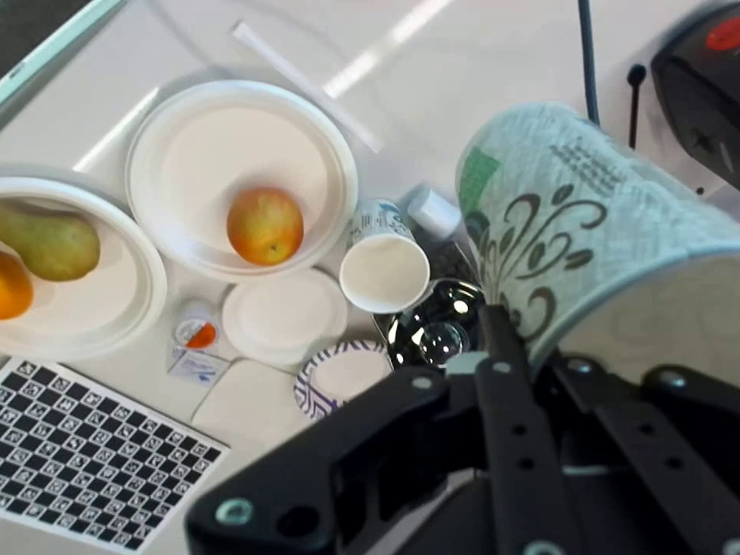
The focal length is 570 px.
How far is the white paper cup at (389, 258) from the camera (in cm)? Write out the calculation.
True size ≈ 8.4 cm
Edges: (348, 248), (429, 268)
Size in pixels = √((429 - 348)² + (268 - 248)²) = 83 px
Depth = focal length × true size / size in pixels = 570 × 8.4 / 83 = 57.7 cm
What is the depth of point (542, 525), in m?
0.073
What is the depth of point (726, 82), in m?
0.521
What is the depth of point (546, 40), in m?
0.575
